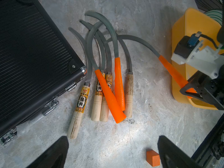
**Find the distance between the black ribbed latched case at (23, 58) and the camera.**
0.184 m.

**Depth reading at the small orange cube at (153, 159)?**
0.283 m.

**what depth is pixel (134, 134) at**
0.304 m.

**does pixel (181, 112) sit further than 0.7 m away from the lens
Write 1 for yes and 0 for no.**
0

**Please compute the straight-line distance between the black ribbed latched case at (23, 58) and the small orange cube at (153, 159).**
0.408 m.

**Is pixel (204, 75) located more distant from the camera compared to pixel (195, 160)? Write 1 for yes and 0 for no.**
0

